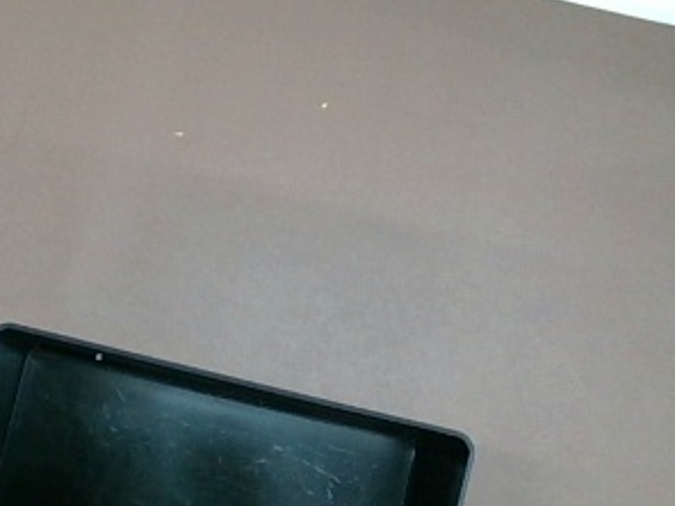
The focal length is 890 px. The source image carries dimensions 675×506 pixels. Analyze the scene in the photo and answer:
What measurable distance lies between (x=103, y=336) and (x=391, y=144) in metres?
0.264

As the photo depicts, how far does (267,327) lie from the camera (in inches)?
26.19

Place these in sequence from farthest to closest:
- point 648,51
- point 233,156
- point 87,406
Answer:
point 648,51, point 233,156, point 87,406

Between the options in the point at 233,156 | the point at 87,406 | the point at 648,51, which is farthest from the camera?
the point at 648,51

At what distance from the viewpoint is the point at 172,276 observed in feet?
2.156

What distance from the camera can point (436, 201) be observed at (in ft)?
2.295

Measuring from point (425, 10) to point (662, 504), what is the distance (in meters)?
0.421

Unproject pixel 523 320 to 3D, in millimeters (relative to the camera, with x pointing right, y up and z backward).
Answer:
(139, -53, -699)

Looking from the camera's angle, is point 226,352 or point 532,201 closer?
point 226,352

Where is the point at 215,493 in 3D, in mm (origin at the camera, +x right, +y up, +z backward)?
(-90, -178, -638)

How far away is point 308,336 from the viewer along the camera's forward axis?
670 millimetres

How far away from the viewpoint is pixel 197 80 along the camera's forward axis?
0.680 meters

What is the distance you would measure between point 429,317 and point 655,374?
17.9cm

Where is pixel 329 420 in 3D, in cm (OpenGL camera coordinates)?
(-0.7, -12.4, -65.2)

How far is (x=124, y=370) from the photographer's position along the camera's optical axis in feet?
2.062

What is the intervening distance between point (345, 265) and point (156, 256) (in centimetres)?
14.4

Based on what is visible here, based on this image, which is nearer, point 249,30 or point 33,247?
point 33,247

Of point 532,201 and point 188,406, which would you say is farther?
point 532,201

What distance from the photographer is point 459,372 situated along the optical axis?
26.98 inches

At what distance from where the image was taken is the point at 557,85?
729 millimetres

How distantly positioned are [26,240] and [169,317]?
0.123 metres

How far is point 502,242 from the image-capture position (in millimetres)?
704

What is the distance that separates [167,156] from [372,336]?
207 mm
